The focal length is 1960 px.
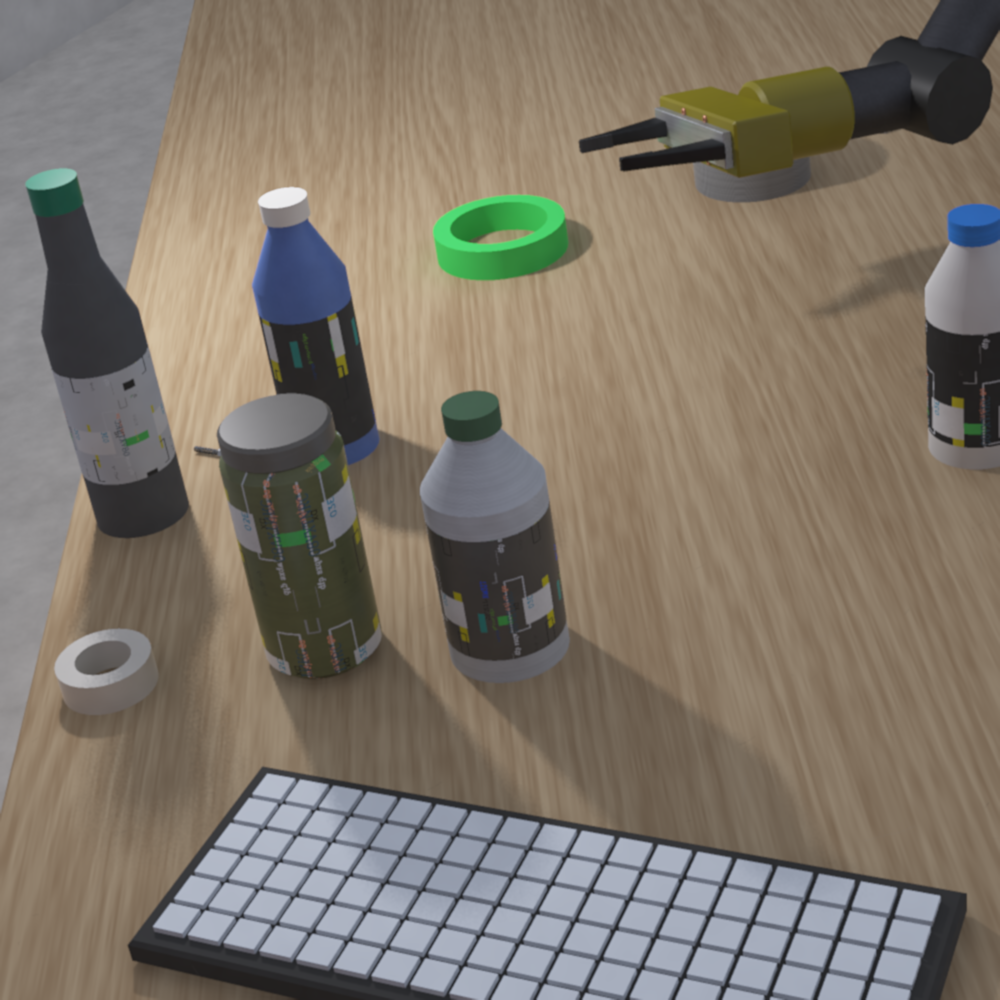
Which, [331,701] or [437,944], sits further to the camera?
[331,701]

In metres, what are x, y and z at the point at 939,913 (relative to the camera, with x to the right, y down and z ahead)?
(0.190, 0.179, 0.849)

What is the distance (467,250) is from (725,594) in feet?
1.549

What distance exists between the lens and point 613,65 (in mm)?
1836

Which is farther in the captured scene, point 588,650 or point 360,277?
point 360,277

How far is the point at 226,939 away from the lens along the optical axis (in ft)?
2.924

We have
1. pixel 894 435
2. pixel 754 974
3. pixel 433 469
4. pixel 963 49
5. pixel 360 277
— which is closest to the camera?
pixel 754 974

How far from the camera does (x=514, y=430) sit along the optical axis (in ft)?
4.206

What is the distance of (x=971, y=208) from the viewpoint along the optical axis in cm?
111.8

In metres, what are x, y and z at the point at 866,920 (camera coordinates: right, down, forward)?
(0.158, 0.182, 0.847)

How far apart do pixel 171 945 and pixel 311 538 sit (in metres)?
0.231

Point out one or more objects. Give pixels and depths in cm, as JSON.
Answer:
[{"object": "keyboard", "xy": [525, 909], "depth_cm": 88.3}, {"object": "jar", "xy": [299, 535], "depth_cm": 102.3}]

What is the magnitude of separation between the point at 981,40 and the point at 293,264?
50.9 cm

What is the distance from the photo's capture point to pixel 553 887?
2.922 feet

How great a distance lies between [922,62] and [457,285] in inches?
14.85

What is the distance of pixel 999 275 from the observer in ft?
3.645

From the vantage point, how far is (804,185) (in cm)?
154.7

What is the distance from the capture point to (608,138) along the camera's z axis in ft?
4.358
